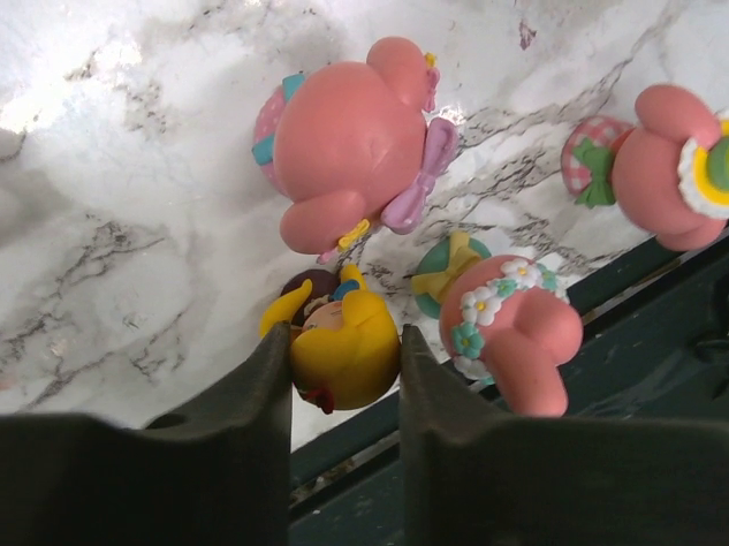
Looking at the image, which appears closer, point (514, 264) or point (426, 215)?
point (514, 264)

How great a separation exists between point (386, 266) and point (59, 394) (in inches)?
4.98

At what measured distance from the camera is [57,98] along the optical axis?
12.9 cm

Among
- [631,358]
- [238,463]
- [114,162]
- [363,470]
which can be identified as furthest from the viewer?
[631,358]

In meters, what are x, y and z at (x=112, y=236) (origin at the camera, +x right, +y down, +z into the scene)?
(-0.081, -0.012, 0.145)

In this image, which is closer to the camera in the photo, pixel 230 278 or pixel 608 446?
pixel 608 446

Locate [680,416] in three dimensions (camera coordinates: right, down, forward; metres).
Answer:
(0.187, 0.085, 0.261)

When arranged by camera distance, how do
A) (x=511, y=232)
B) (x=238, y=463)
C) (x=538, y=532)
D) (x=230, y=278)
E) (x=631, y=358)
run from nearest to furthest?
(x=538, y=532) → (x=238, y=463) → (x=230, y=278) → (x=511, y=232) → (x=631, y=358)

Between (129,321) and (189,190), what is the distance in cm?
5.1

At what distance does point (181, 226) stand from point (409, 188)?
0.082 m

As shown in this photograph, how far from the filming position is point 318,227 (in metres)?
0.109

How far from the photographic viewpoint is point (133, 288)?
0.153 m

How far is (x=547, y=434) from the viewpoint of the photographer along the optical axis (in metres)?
0.033

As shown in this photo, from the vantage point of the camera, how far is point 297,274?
0.167m

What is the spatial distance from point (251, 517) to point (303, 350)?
0.151ft

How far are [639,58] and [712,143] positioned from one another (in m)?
0.063

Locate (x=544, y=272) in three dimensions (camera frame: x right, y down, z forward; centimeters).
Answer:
(5.6, 0.0, 14.0)

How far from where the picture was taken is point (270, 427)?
0.312 ft

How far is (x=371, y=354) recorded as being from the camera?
0.121 m

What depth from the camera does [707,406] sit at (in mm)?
265

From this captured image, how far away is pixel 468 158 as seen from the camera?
17.0 centimetres

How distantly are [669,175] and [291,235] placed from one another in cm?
11.7

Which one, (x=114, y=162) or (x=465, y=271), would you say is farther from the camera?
(x=465, y=271)
